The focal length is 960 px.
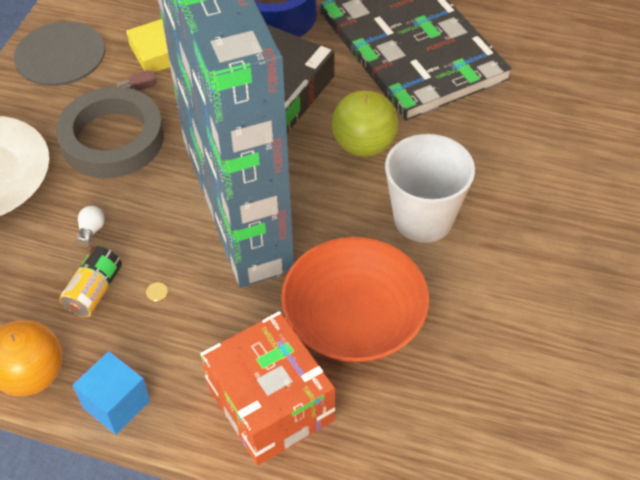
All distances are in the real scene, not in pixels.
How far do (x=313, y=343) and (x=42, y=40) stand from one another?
0.530 metres

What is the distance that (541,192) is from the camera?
995 mm

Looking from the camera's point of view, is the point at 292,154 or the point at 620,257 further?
the point at 292,154

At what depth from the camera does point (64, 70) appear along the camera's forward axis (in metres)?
1.104

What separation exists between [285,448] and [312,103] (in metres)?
0.415

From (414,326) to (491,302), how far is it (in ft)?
0.297

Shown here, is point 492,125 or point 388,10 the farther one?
point 388,10

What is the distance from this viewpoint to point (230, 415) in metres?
0.824

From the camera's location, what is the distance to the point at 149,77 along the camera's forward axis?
1083 mm

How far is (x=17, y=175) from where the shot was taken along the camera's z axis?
3.317ft

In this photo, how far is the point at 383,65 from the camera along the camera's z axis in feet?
3.565

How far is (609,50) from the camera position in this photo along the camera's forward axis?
3.677 feet

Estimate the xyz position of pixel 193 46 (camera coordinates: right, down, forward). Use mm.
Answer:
(-97, -149, 741)

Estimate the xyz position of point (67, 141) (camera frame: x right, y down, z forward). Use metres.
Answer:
(-0.265, -0.103, 1.012)

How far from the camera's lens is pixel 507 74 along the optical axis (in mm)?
1089

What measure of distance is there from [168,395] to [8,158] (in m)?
0.341

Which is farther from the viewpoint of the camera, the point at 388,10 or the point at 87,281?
the point at 388,10
